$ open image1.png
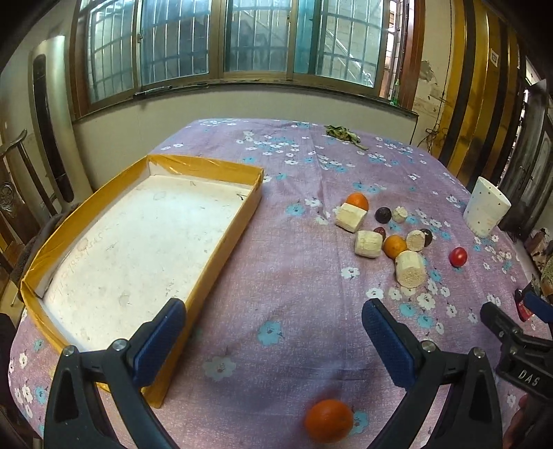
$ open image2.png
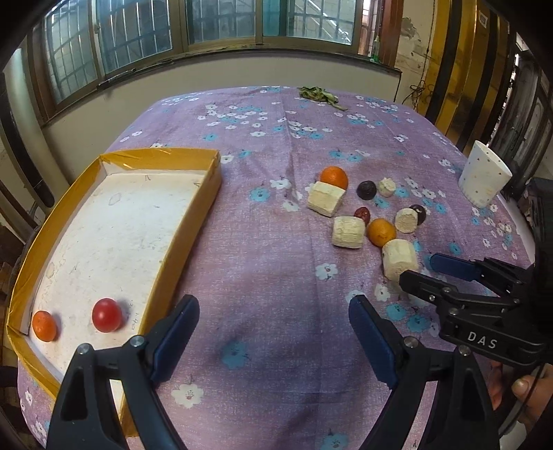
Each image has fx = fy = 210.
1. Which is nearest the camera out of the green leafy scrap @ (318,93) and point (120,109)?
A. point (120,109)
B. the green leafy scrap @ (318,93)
B.
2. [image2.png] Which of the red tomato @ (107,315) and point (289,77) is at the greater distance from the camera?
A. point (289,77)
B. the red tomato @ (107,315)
A.
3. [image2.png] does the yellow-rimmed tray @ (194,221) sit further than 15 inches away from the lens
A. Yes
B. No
B.
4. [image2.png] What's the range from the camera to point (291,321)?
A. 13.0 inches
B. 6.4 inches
B.
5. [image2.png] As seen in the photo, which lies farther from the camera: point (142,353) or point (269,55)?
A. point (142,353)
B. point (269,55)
B.
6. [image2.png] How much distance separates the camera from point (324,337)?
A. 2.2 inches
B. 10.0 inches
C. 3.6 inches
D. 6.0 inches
D.
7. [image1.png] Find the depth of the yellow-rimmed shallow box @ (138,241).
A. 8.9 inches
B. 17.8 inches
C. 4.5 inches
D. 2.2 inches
A.
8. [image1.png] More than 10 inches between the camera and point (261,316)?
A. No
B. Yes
A.
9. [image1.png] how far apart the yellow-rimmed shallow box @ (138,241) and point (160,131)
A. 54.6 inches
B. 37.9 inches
A.
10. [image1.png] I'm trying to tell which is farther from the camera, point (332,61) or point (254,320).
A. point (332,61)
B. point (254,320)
A.
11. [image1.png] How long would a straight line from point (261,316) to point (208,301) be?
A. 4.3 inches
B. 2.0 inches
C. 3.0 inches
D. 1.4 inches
B.
